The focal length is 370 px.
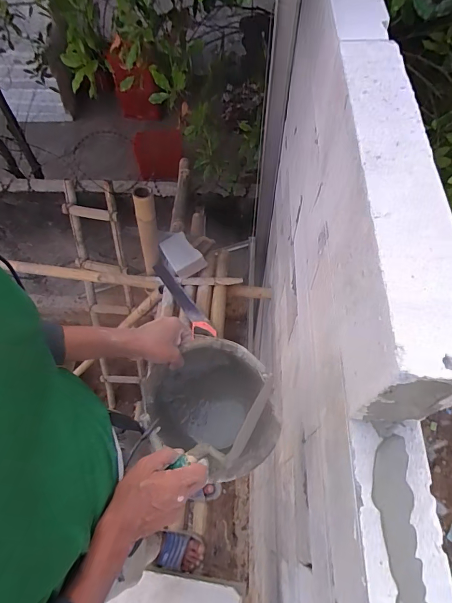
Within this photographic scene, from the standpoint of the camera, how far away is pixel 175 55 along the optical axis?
1256 mm

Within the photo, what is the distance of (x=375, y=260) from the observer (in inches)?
16.97

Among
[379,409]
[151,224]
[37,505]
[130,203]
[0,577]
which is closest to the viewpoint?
[0,577]

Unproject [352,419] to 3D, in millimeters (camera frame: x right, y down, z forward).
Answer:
(179, 167, 525)

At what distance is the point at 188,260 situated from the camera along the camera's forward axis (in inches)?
72.05

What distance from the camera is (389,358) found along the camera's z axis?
393 mm

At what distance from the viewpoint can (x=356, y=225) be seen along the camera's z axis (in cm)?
51.5

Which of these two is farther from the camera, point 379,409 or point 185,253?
point 185,253

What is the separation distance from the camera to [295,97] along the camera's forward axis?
1.291 m

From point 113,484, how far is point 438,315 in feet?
1.480

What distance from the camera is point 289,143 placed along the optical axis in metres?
1.378

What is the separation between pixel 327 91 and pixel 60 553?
4.149ft

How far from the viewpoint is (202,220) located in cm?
220.0

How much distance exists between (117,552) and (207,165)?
1.829 metres

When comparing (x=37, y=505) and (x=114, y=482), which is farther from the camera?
(x=114, y=482)

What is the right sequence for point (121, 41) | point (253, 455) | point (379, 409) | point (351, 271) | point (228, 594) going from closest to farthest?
point (379, 409) < point (351, 271) < point (253, 455) < point (228, 594) < point (121, 41)

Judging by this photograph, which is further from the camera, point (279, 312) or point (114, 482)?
point (279, 312)

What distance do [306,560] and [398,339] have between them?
0.755 m

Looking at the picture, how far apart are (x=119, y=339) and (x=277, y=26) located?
121.4 centimetres

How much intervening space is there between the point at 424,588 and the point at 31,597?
42.4cm

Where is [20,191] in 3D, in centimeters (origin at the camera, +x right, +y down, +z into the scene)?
(-135.2, -72.6, 244.4)

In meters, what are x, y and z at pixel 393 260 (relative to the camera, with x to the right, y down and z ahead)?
(0.189, -0.046, 0.420)

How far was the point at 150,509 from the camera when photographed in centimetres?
48.0
